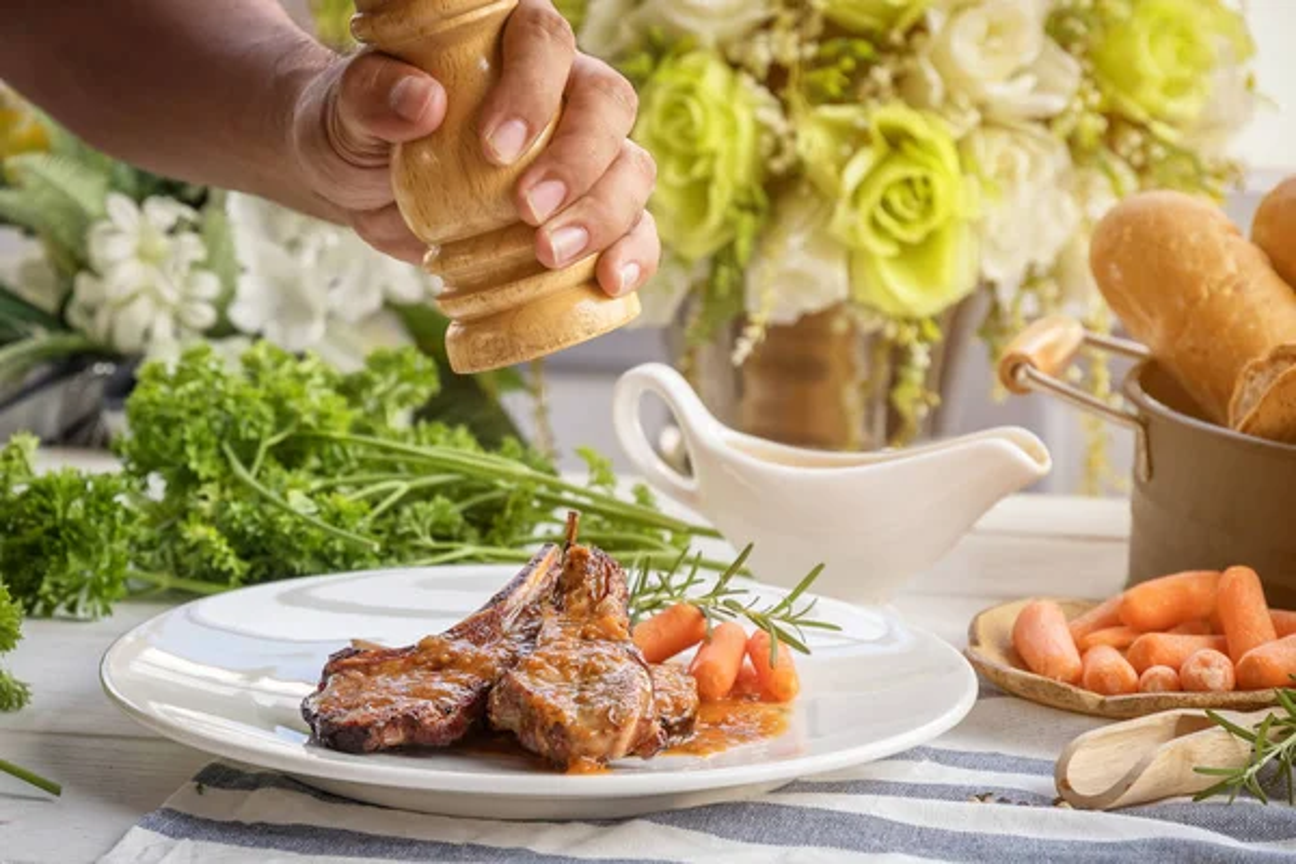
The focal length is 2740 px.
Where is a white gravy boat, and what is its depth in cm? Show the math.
Pixel: (826, 493)
Edges: (631, 459), (1042, 476)
Span in the image = √((1042 - 631)² + (476 - 459)²) = 411 px
Actual span ≈ 15.5 cm
Distance from the camera = focal length × actual span / span in the image = 2740 × 15.5 / 411 = 103.3 cm
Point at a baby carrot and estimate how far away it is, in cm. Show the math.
Pixel: (1169, 601)
Edges: (1122, 616), (1217, 588)
Span in the image = √((1217 - 1122)² + (616 - 588)²) = 99 px
Actual span ≈ 3.5 cm
Distance from the camera = focal length × actual span / span in the image = 2740 × 3.5 / 99 = 96.9 cm
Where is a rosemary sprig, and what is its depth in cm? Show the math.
Pixel: (726, 601)
Edges: (633, 579), (839, 627)
Span in the image = √((839 - 633)² + (627 - 579)²) = 212 px
Actual span ≈ 7.2 cm
Distance from the camera = focal length × actual span / span in the image = 2740 × 7.2 / 212 = 93.1 cm
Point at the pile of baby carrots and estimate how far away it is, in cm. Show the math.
Pixel: (720, 655)
Edges: (636, 625), (800, 687)
Span in the image = √((800 - 636)² + (687 - 625)²) = 175 px
Actual span ≈ 5.7 cm
Distance from the camera = focal length × actual span / span in the image = 2740 × 5.7 / 175 = 89.2 cm
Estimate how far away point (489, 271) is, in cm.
82.1
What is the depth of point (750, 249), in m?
1.259
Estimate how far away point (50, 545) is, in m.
1.018
